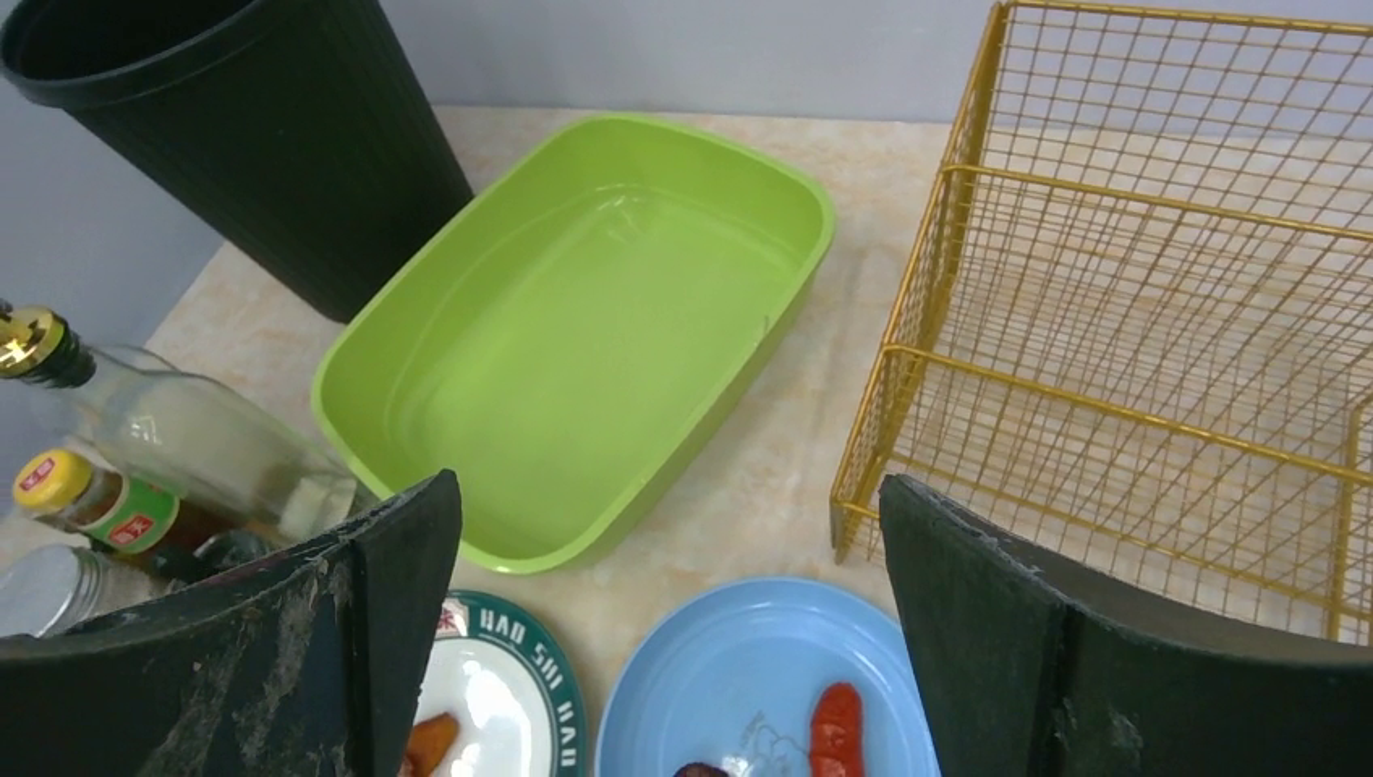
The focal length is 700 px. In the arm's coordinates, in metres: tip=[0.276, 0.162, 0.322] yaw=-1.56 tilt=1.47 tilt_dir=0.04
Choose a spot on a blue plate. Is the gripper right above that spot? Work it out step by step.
Blue plate: at (769, 638)
Where the gripper would land: (784, 724)
Error right in the image ≈ -0.005 m
Error up in the image ≈ 0.048 m
Image right, in the arm's axes = (cos(yaw), sin(yaw)) = (cos(-1.56), sin(-1.56)) = (0.011, -1.000)
Image up, in the arm's axes = (-sin(yaw), cos(yaw)) = (1.000, 0.011)
Move = error right * image right + error up * image up = -0.005 * (0.011, -1.000) + 0.048 * (1.000, 0.011) = (0.048, 0.006) m
Goal = tip + move = (0.276, 0.162) + (0.048, 0.006) = (0.324, 0.168) m
Length of the move = sqrt(0.048^2 + 0.006^2) = 0.048 m
Lined up (within 0.02 m)? 0.048 >= 0.02, so no
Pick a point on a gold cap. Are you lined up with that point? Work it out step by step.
Gold cap: at (54, 476)
Where the gripper would land: (784, 724)
Error right in the image ≈ -0.351 m
Error up in the image ≈ 0.097 m
Image right, in the arm's axes = (cos(yaw), sin(yaw)) = (cos(-1.56), sin(-1.56)) = (0.011, -1.000)
Image up, in the arm's axes = (-sin(yaw), cos(yaw)) = (1.000, 0.011)
Move = error right * image right + error up * image up = -0.351 * (0.011, -1.000) + 0.097 * (1.000, 0.011) = (0.093, 0.352) m
Goal = tip + move = (0.276, 0.162) + (0.093, 0.352) = (0.369, 0.514) m
Length of the move = sqrt(0.093^2 + 0.352^2) = 0.364 m
Lined up (within 0.02 m)? 0.364 >= 0.02, so no
